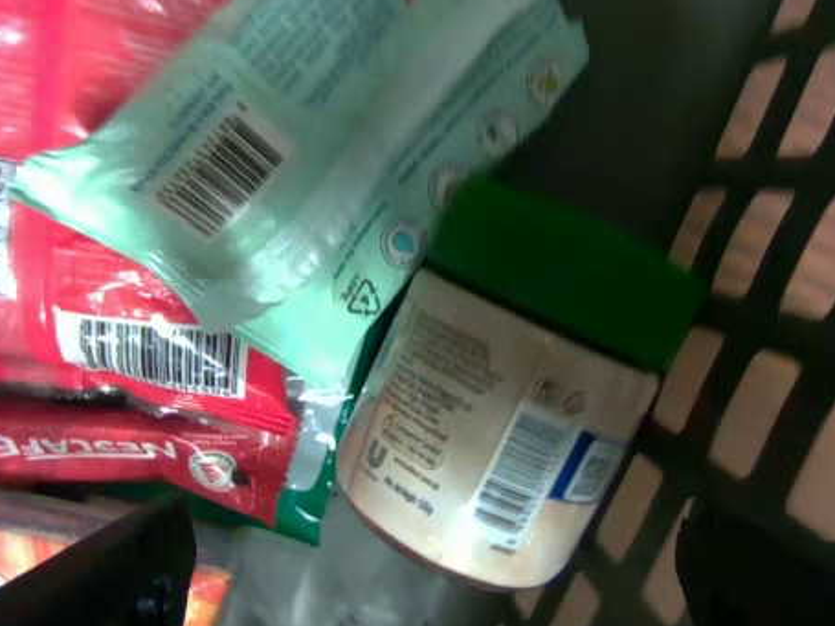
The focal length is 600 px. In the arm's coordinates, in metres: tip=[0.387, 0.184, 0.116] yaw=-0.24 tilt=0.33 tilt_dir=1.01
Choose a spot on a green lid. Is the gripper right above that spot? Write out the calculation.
Green lid: at (523, 250)
Where the gripper would land: (410, 448)
Gap right in the image ≈ 0.024 m
Gap up in the image ≈ 0.043 m
Image right, in the arm's axes = (cos(yaw), sin(yaw)) = (cos(-0.24), sin(-0.24)) = (0.971, -0.238)
Image up, in the arm's axes = (-sin(yaw), cos(yaw)) = (0.238, 0.971)
Move = gap right * image right + gap up * image up = 0.024 * (0.971, -0.238) + 0.043 * (0.238, 0.971) = (0.034, 0.036) m
Target = tip + move = (0.387, 0.184) + (0.034, 0.036) = (0.421, 0.220) m
Length of the move = sqrt(0.034^2 + 0.036^2) = 0.050 m
Lined up (within 0.02 m)? 0.050 >= 0.02, so no
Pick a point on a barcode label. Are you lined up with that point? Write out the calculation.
Barcode label: at (180, 358)
Where the gripper would land: (410, 448)
Gap right in the image ≈ -0.057 m
Gap up in the image ≈ 0.014 m
Image right, in the arm's axes = (cos(yaw), sin(yaw)) = (cos(-0.24), sin(-0.24)) = (0.971, -0.238)
Image up, in the arm's axes = (-sin(yaw), cos(yaw)) = (0.238, 0.971)
Move = gap right * image right + gap up * image up = -0.057 * (0.971, -0.238) + 0.014 * (0.238, 0.971) = (-0.052, 0.027) m
Target = tip + move = (0.387, 0.184) + (-0.052, 0.027) = (0.335, 0.211) m
Length of the move = sqrt((-0.052)^2 + 0.027^2) = 0.059 m
Lined up (within 0.02 m)? 0.059 >= 0.02, so no
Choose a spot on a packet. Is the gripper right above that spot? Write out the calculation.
Packet: at (267, 177)
Where the gripper would land: (410, 448)
Gap right in the image ≈ -0.032 m
Gap up in the image ≈ 0.058 m
Image right, in the arm's axes = (cos(yaw), sin(yaw)) = (cos(-0.24), sin(-0.24)) = (0.971, -0.238)
Image up, in the arm's axes = (-sin(yaw), cos(yaw)) = (0.238, 0.971)
Move = gap right * image right + gap up * image up = -0.032 * (0.971, -0.238) + 0.058 * (0.238, 0.971) = (-0.017, 0.064) m
Target = tip + move = (0.387, 0.184) + (-0.017, 0.064) = (0.370, 0.248) m
Length of the move = sqrt((-0.017)^2 + 0.064^2) = 0.066 m
Lined up (within 0.02 m)? 0.066 >= 0.02, so no
